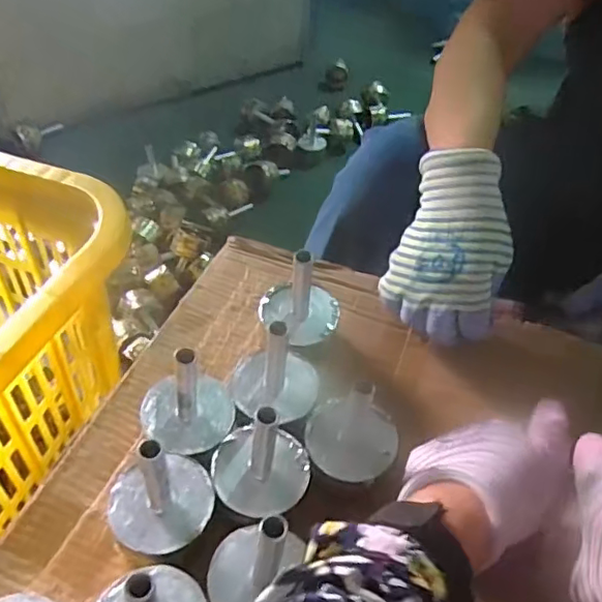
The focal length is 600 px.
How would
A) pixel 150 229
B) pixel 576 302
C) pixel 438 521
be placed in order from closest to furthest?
pixel 438 521 < pixel 576 302 < pixel 150 229

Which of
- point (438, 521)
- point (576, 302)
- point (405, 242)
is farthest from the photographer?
point (576, 302)

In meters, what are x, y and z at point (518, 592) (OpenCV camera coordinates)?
(0.138, 0.184, 0.377)

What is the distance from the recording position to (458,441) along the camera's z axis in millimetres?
374

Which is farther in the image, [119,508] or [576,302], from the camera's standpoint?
[576,302]

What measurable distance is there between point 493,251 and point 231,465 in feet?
0.813

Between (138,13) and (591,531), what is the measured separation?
1.410 meters

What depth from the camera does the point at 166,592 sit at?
325mm

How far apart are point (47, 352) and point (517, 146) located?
1.987 ft

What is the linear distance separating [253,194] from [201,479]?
0.878m

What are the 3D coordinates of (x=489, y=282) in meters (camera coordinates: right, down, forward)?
(0.141, -0.014, 0.447)

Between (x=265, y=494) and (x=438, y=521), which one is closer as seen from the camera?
(x=438, y=521)

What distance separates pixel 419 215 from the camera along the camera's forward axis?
0.483m

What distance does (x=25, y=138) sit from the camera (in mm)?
1274

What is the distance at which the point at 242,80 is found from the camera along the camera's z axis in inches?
61.33

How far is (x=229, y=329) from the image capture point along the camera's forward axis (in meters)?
0.503

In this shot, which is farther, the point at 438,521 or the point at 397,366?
the point at 397,366

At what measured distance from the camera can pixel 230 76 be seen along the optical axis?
151.5 centimetres

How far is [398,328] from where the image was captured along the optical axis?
509 millimetres

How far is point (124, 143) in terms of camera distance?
4.602ft

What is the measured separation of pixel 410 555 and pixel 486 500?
7.5cm

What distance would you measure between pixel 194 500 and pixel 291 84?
1.510m

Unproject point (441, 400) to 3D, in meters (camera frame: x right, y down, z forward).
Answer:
(0.109, 0.078, 0.465)
